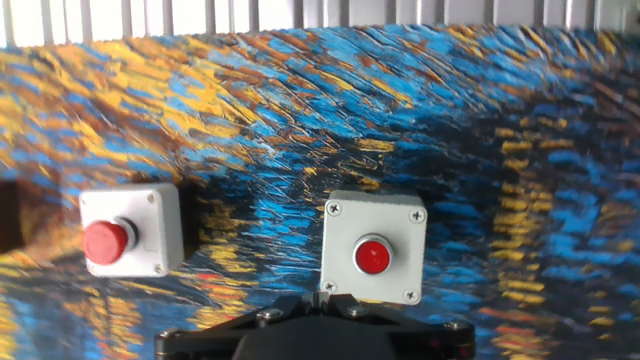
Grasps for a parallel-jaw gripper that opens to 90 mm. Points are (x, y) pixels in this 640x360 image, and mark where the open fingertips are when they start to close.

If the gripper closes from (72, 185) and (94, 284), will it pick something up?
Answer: No

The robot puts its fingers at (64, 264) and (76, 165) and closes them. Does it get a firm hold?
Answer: No

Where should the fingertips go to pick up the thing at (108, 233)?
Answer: [[112, 184], [126, 282]]

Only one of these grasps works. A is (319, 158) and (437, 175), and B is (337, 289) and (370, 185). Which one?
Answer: B

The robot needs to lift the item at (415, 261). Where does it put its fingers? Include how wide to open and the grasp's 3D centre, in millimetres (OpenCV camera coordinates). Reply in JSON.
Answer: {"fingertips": [[314, 240], [433, 249]], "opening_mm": 90, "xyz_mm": [38, 53, 345]}

